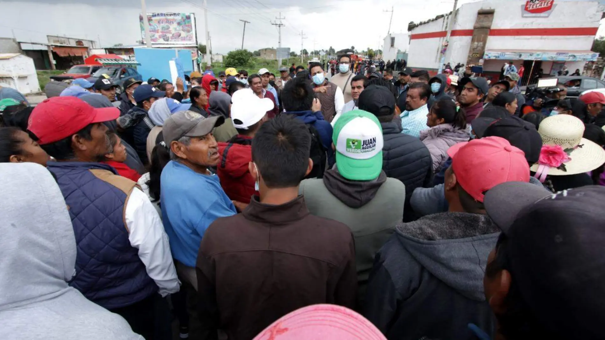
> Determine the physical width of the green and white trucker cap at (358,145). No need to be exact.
Roughly 6 in
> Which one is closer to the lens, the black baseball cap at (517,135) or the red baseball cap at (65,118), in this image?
The red baseball cap
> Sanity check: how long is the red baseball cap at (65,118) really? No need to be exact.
Roughly 12 in
